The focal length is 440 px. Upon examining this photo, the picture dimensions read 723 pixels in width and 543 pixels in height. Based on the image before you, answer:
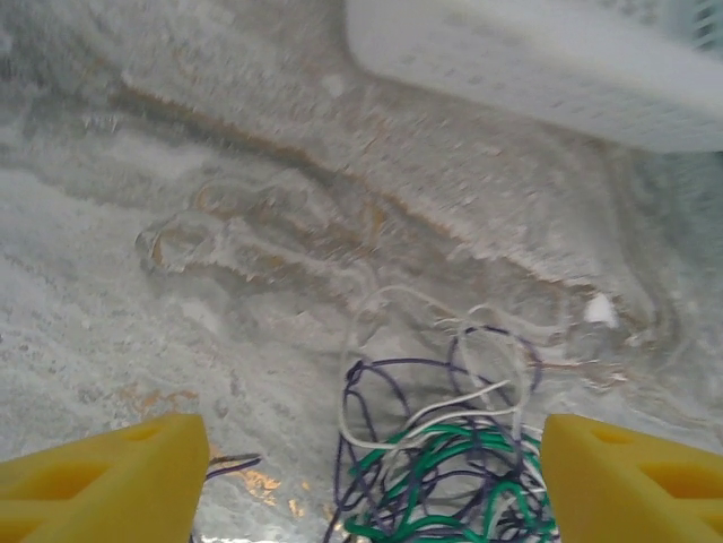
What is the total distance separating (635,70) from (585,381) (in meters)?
0.164

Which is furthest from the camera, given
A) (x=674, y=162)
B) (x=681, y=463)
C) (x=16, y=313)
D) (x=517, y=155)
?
(x=674, y=162)

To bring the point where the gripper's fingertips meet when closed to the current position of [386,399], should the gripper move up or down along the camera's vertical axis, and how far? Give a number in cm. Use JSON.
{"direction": "down", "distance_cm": 2.1}

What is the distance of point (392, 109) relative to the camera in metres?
0.208

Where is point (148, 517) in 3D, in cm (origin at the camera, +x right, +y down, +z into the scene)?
(-3.5, 4.0, 7.1)

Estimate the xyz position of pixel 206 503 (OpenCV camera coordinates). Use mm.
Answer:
(-62, 90, 171)

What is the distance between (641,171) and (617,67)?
16.6 centimetres

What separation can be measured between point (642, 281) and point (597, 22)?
0.180 metres

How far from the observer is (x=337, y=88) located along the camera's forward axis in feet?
0.657

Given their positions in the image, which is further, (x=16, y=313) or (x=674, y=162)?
(x=674, y=162)

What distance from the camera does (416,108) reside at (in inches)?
8.34

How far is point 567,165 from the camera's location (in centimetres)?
23.7

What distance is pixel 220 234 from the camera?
0.180 m

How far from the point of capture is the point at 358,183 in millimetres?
200

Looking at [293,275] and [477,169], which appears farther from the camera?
[477,169]

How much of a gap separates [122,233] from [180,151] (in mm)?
40

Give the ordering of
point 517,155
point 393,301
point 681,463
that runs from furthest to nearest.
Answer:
point 517,155
point 393,301
point 681,463

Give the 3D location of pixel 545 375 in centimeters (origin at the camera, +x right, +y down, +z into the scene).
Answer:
(9.0, 5.2, 22.2)

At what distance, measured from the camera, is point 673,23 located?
0.244 meters

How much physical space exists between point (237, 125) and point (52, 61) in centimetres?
7.0

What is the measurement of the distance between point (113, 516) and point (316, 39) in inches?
7.71

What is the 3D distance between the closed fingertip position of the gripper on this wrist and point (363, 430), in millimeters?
105

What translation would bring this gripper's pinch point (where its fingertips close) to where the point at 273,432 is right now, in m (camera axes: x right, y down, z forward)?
(-0.039, 0.030, 0.087)

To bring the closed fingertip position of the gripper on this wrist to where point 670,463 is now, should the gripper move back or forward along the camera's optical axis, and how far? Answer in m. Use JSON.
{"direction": "back", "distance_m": 0.023}

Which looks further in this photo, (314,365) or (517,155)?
(517,155)

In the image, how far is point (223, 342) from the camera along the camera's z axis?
177mm

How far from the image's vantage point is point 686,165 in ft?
0.866
